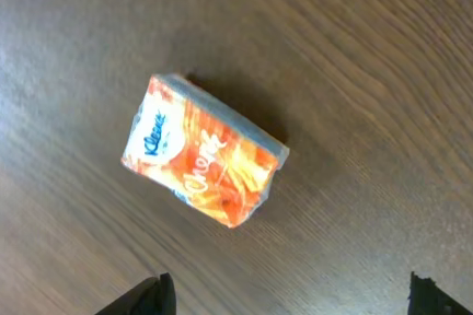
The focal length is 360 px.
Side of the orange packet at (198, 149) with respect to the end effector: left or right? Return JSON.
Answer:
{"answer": "left"}
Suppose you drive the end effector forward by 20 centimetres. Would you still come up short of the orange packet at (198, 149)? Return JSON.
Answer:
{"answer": false}
